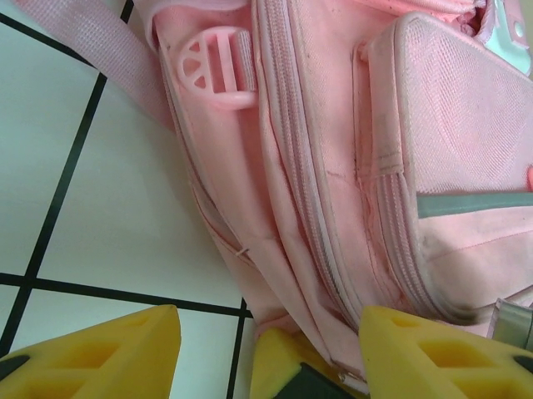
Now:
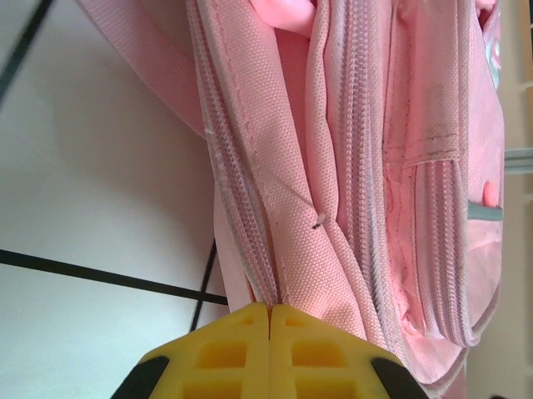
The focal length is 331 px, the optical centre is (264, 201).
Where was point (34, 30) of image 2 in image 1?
[94, 113]
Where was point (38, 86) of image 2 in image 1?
[100, 151]
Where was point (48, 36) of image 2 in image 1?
[104, 115]
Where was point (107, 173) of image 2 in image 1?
[154, 208]
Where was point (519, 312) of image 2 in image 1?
out of view
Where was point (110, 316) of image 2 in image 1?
hidden
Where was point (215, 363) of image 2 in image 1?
on the gripper
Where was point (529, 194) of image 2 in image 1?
out of view
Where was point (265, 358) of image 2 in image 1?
on the gripper
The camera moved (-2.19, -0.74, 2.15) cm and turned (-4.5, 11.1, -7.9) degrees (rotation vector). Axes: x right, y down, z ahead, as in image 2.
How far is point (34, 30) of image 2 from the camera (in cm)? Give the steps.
Match in image 1: (94, 113)
Lens distortion: small
Without the rotation = (94, 113) rotated by (4.5, -11.1, 7.9) degrees = (15, 39)
Shift in x = 15 − 34 = -19 px
Pixels from centre = 15 − 264 = -249 px
Depth = (focal length × move right − pixels from centre × move ahead) / shift = (331 × (-2.19) − (-249) × 2.15) / (-19) = (-724.89 − (-535.35)) / (-19) = -189.54 / (-19) = 10.0 cm
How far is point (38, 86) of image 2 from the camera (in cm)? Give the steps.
Match in image 1: (100, 151)
Lens distortion: small
Without the rotation = (100, 151) rotated by (4.5, -11.1, 7.9) degrees = (18, 85)
Shift in x = 18 − 38 = -20 px
Pixels from centre = 18 − 264 = -246 px
Depth = (focal length × move right − pixels from centre × move ahead) / shift = (331 × (-2.19) − (-246) × 2.15) / (-20) = (-724.89 − (-528.9)) / (-20) = -195.99 / (-20) = 9.8 cm
